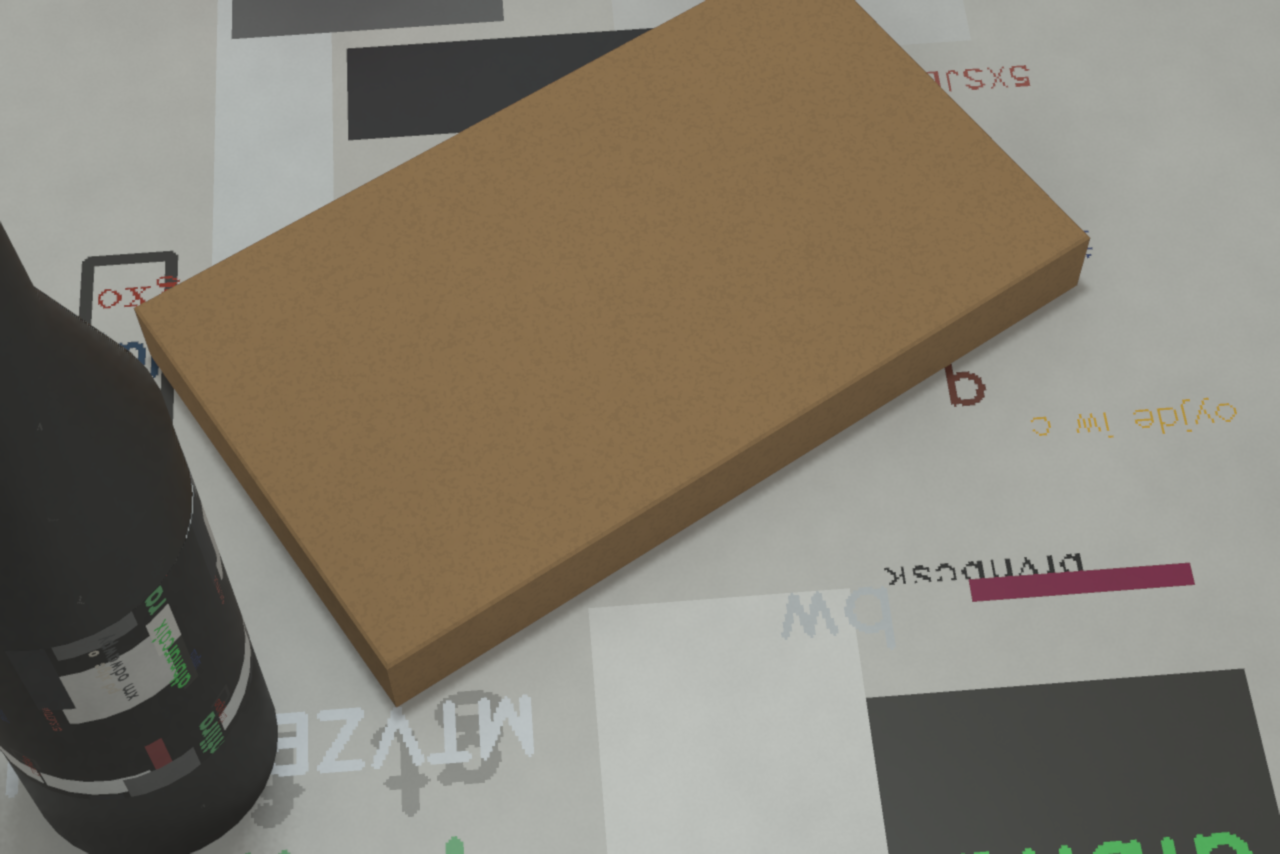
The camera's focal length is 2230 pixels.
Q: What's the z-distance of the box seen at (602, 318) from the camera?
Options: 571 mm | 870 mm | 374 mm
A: 571 mm
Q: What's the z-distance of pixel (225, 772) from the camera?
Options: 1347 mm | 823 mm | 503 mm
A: 503 mm
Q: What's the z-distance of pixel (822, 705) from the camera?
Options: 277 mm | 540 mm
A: 540 mm
